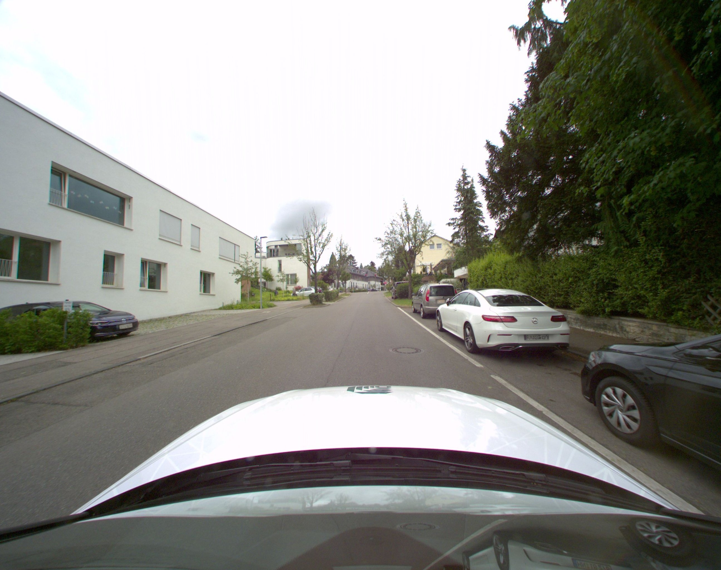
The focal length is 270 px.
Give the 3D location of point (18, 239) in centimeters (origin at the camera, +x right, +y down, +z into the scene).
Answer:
(-1388, -174, 1078)

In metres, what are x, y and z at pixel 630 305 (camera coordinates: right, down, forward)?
(6.39, 0.52, 6.51)

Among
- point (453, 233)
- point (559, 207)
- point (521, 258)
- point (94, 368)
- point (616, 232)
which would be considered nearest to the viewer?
point (94, 368)

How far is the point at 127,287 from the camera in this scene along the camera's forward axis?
15.1 meters

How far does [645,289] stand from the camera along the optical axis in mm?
5892

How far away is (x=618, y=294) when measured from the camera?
6723mm

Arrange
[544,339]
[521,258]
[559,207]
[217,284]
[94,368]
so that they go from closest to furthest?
[544,339], [94,368], [559,207], [521,258], [217,284]

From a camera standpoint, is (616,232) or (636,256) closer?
(636,256)

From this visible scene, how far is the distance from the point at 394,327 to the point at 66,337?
10112mm

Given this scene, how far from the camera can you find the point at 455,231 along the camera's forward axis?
22510 mm

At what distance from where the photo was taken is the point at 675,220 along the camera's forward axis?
4.60 metres

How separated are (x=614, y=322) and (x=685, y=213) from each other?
307cm

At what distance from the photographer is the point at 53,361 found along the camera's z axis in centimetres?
653

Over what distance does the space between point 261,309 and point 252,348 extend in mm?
14856

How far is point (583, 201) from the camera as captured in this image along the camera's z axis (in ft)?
24.2

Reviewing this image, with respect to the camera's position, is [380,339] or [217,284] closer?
[380,339]

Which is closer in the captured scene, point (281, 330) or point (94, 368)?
point (94, 368)

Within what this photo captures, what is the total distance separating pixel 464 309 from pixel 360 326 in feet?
15.3

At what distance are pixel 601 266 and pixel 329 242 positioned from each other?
20.0 m

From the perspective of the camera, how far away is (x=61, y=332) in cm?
790

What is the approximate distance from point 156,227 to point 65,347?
11.7 m

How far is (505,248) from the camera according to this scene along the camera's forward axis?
11.0m

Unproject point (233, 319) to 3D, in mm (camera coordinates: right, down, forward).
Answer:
(-7027, 1914, 14331)
